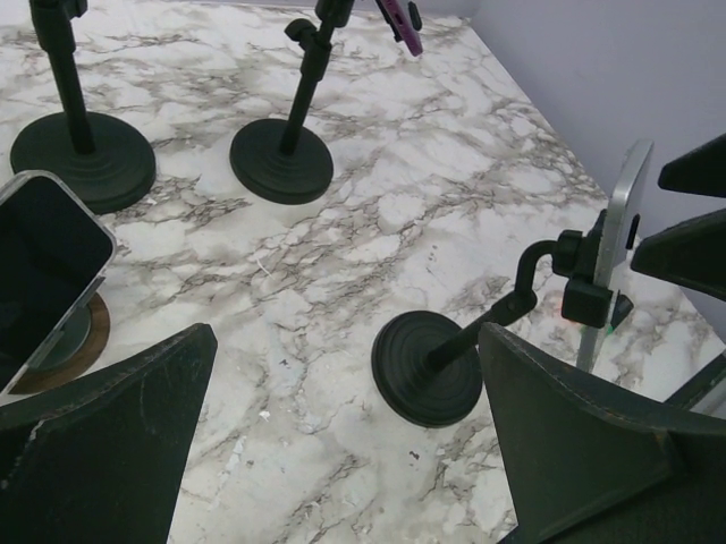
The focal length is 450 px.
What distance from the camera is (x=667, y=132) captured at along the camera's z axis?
0.636m

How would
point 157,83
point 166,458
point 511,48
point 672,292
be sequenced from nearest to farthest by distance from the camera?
point 166,458 → point 157,83 → point 672,292 → point 511,48

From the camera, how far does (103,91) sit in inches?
17.86

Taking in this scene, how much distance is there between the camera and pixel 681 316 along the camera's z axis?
0.616 meters

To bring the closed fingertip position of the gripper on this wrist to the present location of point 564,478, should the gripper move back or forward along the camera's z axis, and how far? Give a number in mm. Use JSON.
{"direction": "back", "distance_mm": 62}

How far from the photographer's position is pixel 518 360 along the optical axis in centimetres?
11.1

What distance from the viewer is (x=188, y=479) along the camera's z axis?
31.2cm

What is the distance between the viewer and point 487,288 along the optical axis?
1.666 feet

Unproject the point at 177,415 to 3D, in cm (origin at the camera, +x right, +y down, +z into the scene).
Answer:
(-5.1, 3.7, 12.0)

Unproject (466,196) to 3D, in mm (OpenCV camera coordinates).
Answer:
(130, -105, 577)

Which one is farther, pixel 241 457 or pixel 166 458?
pixel 241 457

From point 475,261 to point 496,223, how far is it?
7.8cm

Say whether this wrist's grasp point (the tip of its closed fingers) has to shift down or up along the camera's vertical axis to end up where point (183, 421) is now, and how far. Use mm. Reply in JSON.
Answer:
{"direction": "down", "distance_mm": 21}

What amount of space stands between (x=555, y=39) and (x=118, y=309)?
2.526 ft

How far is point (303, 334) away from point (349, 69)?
41.3cm

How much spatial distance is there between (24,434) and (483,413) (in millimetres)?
409

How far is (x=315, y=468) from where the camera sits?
34.7cm

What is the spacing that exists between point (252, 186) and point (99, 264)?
0.617 feet

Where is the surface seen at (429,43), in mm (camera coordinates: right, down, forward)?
(105, -392, 741)

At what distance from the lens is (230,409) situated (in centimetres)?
34.5

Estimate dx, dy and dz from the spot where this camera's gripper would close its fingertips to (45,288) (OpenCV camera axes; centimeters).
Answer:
(-18.7, -1.2, 11.7)

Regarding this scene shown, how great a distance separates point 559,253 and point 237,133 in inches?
14.02

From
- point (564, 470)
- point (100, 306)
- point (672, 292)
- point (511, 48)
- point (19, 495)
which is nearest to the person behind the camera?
point (19, 495)

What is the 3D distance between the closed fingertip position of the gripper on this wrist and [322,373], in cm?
24.9

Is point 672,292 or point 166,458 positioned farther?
point 672,292

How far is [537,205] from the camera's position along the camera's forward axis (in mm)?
622

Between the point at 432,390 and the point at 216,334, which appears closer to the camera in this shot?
the point at 216,334
